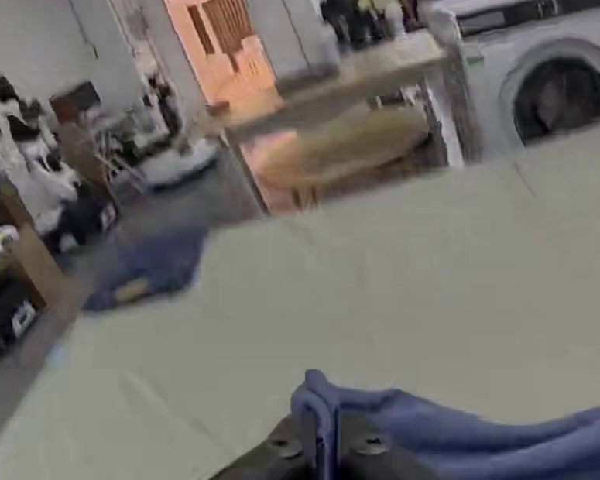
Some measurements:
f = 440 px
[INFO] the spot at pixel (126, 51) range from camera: 521.5 cm
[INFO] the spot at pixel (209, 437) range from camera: 51.1 cm
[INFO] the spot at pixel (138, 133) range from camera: 356.5 cm
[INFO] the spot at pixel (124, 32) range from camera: 515.4 cm
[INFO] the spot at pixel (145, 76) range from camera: 544.3 cm
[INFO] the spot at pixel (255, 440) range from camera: 48.7 cm
